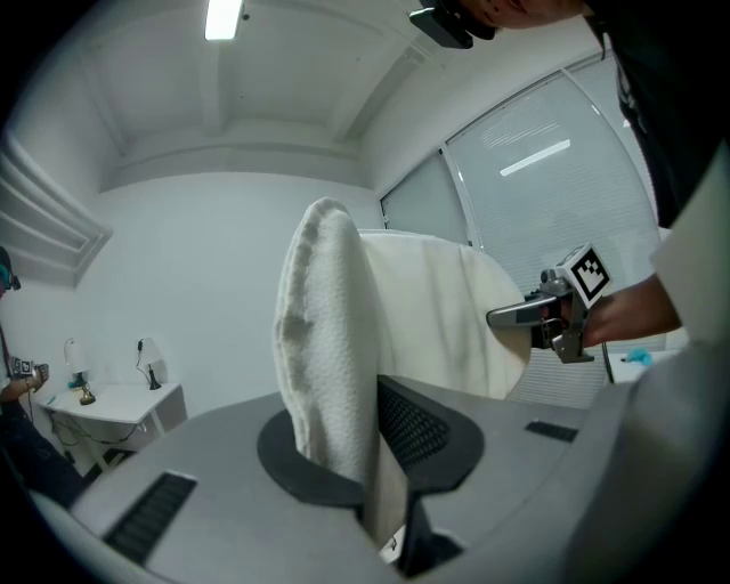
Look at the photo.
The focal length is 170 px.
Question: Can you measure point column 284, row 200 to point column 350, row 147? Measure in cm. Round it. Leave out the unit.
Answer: 151

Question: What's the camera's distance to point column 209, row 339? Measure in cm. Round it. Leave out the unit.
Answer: 104

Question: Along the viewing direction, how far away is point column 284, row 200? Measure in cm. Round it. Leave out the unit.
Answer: 146

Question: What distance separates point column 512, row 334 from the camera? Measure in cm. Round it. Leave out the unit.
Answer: 20

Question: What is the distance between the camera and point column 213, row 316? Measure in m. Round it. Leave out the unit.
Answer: 1.08

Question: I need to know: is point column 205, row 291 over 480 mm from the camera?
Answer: Yes.

